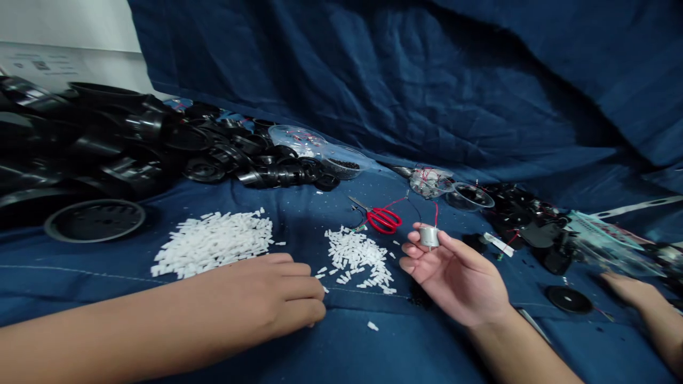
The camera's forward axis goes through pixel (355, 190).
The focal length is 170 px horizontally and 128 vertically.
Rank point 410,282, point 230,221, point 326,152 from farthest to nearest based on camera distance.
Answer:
point 326,152 → point 410,282 → point 230,221

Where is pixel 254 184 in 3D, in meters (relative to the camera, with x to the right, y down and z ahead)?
(-0.168, -0.013, 0.280)

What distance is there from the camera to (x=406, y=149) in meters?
0.51

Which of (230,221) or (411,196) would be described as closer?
(230,221)

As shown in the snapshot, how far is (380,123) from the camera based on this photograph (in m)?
0.42

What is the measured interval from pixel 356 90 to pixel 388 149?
0.22m

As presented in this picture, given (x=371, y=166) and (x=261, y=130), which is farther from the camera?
(x=371, y=166)

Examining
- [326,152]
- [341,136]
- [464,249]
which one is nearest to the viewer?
[464,249]

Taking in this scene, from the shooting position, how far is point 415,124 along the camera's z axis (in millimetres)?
430

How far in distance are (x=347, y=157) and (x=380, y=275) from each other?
435mm

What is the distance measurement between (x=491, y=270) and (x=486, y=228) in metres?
0.39

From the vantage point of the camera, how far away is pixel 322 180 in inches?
14.65

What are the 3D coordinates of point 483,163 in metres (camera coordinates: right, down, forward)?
(0.442, -0.125, 0.579)

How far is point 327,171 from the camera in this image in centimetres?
41.2

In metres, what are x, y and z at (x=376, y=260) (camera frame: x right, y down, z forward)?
(0.034, 0.155, 0.276)

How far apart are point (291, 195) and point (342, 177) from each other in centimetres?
14.5

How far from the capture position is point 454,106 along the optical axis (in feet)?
1.28

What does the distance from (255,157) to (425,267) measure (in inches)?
14.81

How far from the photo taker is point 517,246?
48.4 centimetres

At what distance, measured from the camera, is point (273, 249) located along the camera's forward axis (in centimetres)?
23.3

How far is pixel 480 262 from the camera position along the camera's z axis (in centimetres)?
19.3

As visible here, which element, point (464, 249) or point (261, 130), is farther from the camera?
point (261, 130)

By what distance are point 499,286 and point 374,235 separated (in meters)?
0.19
